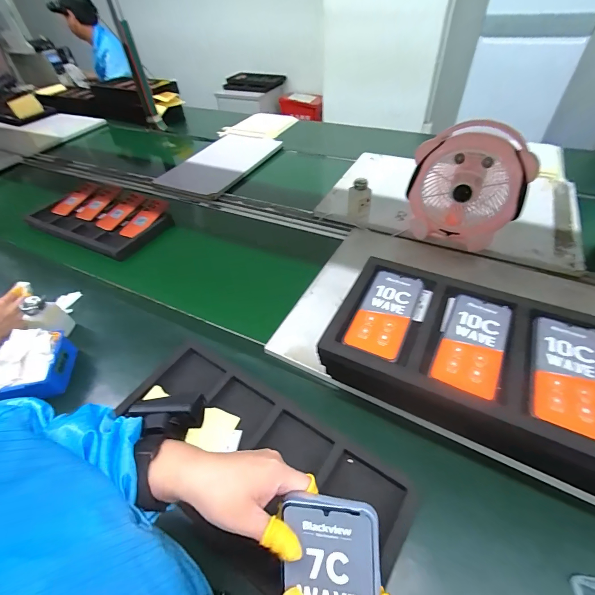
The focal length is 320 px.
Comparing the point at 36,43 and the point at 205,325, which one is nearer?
the point at 205,325

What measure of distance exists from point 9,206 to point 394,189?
62.45 inches

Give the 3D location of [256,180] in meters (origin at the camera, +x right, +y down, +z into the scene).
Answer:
(-0.162, -0.457, 1.248)

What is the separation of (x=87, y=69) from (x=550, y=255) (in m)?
2.73

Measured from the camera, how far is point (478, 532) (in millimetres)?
440

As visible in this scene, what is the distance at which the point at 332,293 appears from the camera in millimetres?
728

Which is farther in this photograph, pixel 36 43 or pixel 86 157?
pixel 36 43

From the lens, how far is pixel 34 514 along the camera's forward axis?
0.18 m

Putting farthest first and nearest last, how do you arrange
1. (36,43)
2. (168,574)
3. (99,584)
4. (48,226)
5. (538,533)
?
(36,43) > (48,226) > (538,533) > (168,574) > (99,584)

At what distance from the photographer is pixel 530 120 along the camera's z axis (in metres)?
1.87

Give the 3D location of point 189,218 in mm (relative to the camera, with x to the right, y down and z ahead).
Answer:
(-357, -260, 1049)

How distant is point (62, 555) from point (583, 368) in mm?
547

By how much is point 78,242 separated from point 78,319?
0.32 metres

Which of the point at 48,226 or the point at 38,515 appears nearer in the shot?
the point at 38,515

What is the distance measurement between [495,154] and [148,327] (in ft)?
2.76

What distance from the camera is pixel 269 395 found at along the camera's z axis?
55.9 cm

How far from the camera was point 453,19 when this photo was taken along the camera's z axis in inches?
72.24

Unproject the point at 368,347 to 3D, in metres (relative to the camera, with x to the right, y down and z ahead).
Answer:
(0.100, 0.071, 0.447)

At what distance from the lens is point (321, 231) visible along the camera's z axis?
94.4 centimetres

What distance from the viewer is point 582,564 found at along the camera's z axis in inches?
15.79

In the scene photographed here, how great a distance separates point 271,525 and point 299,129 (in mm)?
1524

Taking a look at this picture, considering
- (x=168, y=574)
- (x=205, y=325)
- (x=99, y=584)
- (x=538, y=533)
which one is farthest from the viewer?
(x=205, y=325)

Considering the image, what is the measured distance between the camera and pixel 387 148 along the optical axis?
1.32 meters
